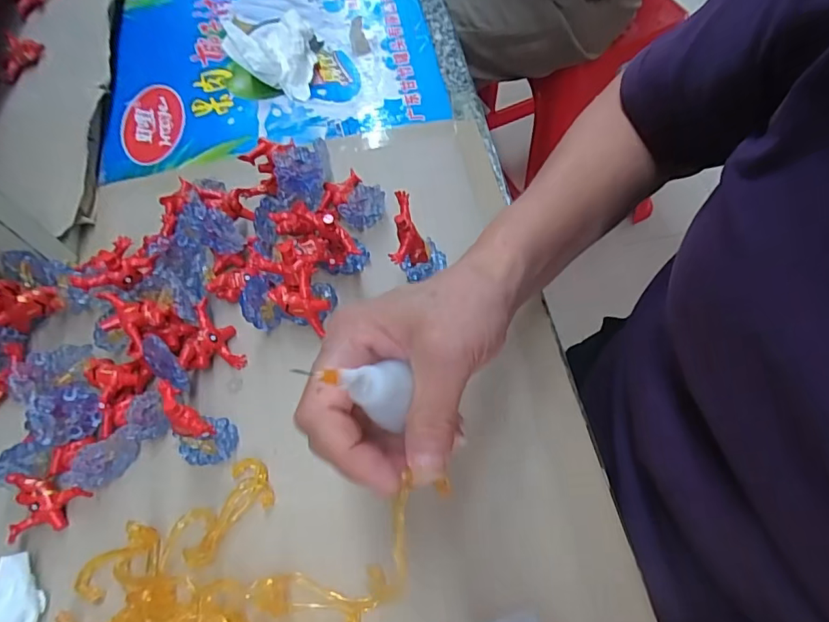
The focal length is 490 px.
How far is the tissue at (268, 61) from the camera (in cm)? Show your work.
Opposite edges: (226, 54), (315, 55)
Real size: about 7.8 cm
Size in the image = sqrt((315 - 226)^2 + (55 - 54)^2) = 89 px
Depth = focal length * real size / size in the image = 490 * 7.8 / 89 = 42.9 cm
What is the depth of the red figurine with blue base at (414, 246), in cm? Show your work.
Opposite edges: (395, 192), (442, 270)
Real size: about 6.3 cm
Size in the image = sqrt((442 - 395)^2 + (270 - 192)^2) = 91 px
Depth = focal length * real size / size in the image = 490 * 6.3 / 91 = 33.9 cm
